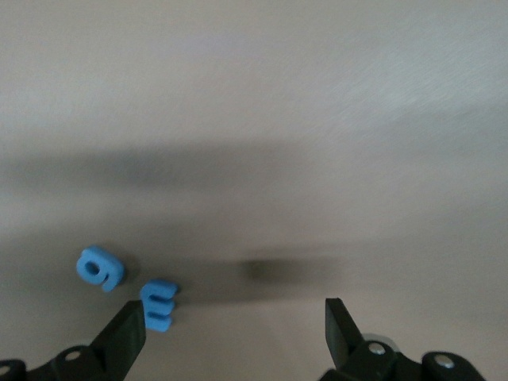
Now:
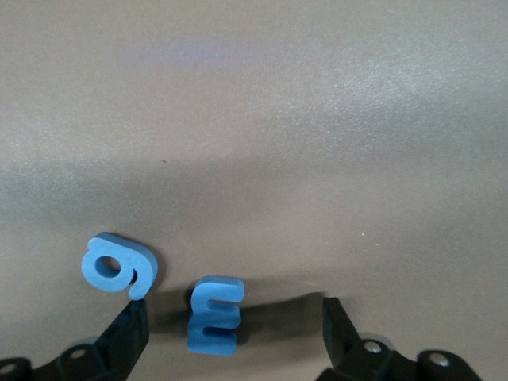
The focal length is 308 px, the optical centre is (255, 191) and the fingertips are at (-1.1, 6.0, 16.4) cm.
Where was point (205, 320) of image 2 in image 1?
[149, 307]
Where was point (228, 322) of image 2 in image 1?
[163, 310]
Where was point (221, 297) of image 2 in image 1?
[159, 294]
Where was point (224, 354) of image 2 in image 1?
[161, 330]
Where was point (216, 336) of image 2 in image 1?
[156, 319]
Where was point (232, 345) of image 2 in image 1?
[166, 325]
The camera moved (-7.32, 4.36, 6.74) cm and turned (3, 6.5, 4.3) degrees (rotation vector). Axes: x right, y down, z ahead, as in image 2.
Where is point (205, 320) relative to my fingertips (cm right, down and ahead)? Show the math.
Same point in image 1: (149, 307)
Lens distortion: small
Corrected for the turn = (149, 307) rotated by (-3, -6.5, -4.3) degrees = (116, 341)
Parallax in x = 116 - 205 = -89 px
Pixels from centre = 116 - 255 = -139 px
Depth = (focal length · move right - pixels from centre · move ahead) / parallax = (308 · (-7.32) - (-139) · 6.74) / (-89) = (-2254.56 - (-936.86)) / (-89) = -1317.7 / (-89) = 14.8 cm
Right of the camera = (x - centre x) · depth / focal length = (205 - 255) · 14.8 / 308 = -2.4 cm
Down from the camera = (y - centre y) · depth / focal length = (320 - 191) · 14.8 / 308 = 6.2 cm
Offset = (right, down, depth) - fingertips = (-2.4, 6.2, 14.8) - (-1.1, 6.0, 16.4) = (-1.3, 0.2, -1.6) cm
Between the fingers? yes
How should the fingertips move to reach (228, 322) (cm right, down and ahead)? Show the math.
Same point in image 1: (163, 310)
Lens distortion: small
Corrected for the turn = (163, 310) rotated by (-3, -6.5, -4.3) degrees = (131, 343)
Parallax in x = 131 - 228 = -97 px
Pixels from centre = 131 - 255 = -124 px
Depth = (focal length · move right - pixels from centre · move ahead) / parallax = (308 · (-7.32) - (-124) · 6.74) / (-97) = (-2254.56 - (-835.76)) / (-97) = -1418.8 / (-97) = 14.6 cm
Right of the camera = (x - centre x) · depth / focal length = (228 - 255) · 14.6 / 308 = -1.3 cm
Down from the camera = (y - centre y) · depth / focal length = (322 - 191) · 14.6 / 308 = 6.2 cm
Offset = (right, down, depth) - fingertips = (-1.3, 6.2, 14.6) - (-1.1, 6.0, 16.4) = (-0.2, 0.2, -1.8) cm
Between the fingers? yes
